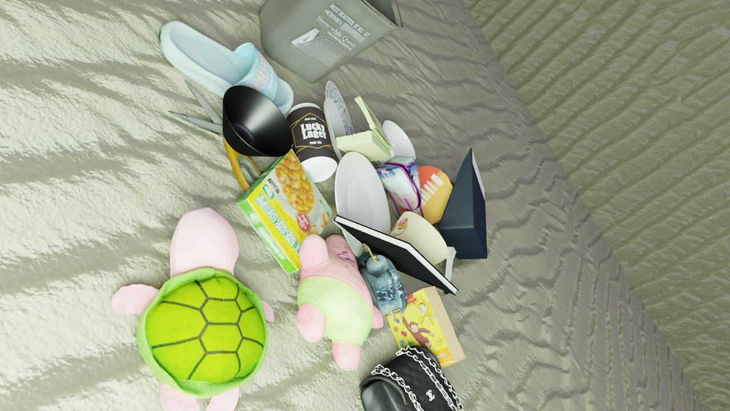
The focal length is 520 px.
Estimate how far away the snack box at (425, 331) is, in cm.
87.6
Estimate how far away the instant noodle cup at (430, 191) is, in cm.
114.7
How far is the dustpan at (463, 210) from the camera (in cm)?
111.8
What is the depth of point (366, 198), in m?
0.940
